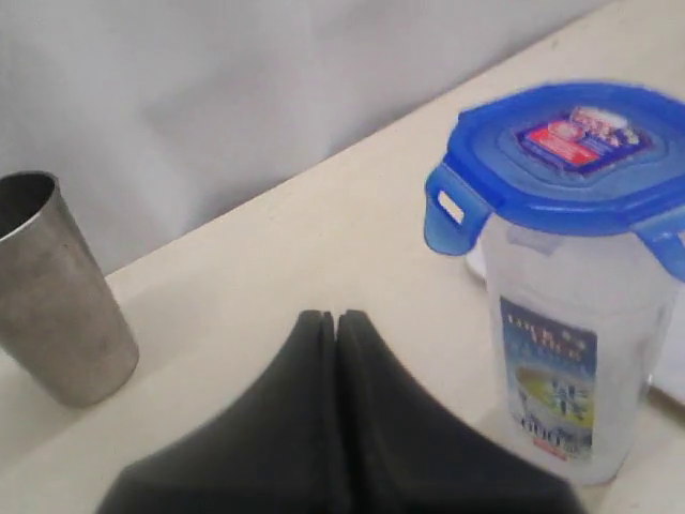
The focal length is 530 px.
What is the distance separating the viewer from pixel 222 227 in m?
0.515

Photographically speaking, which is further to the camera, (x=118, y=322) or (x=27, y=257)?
(x=118, y=322)

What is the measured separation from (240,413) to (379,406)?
0.78 inches

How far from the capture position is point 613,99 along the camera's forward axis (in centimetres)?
19.0

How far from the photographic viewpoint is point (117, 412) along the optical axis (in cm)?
36.5

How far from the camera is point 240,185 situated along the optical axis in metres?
0.528

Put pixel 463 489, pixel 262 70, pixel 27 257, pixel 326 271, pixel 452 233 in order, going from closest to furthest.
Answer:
1. pixel 463 489
2. pixel 452 233
3. pixel 27 257
4. pixel 326 271
5. pixel 262 70

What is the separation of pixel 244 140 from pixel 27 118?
180 mm

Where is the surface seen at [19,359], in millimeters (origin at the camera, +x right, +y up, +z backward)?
(-204, -80, -338)

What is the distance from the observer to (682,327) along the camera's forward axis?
1.031ft

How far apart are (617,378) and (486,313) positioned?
0.148m

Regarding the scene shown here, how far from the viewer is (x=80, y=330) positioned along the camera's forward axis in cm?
33.6

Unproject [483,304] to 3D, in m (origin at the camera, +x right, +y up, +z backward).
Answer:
(0.098, -0.049, -0.362)

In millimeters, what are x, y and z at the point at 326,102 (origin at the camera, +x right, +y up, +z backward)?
(-14, 134, -541)

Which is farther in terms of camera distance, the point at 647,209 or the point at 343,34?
the point at 343,34

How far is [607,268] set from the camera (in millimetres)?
173

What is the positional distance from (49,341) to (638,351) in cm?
31.8

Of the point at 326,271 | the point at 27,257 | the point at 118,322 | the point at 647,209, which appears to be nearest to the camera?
the point at 647,209

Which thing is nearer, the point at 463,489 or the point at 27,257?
the point at 463,489

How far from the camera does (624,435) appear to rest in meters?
0.238

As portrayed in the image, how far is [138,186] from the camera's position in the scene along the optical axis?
0.475m

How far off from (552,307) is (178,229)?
0.396 metres

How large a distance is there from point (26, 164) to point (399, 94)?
1.210 feet
